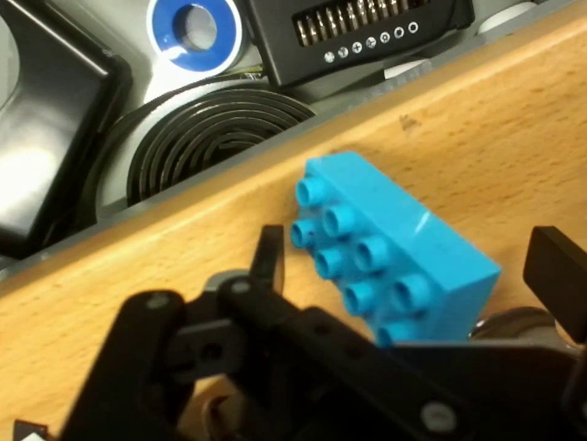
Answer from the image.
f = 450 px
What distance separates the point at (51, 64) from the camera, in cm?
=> 25.9 centimeters
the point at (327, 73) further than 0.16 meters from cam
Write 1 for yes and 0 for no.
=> 1
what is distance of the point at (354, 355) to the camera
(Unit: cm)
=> 8.2 centimeters
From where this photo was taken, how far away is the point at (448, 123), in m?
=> 0.156 meters
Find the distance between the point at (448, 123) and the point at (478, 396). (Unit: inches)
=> 4.1 inches
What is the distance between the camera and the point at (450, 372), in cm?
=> 8.5 centimeters
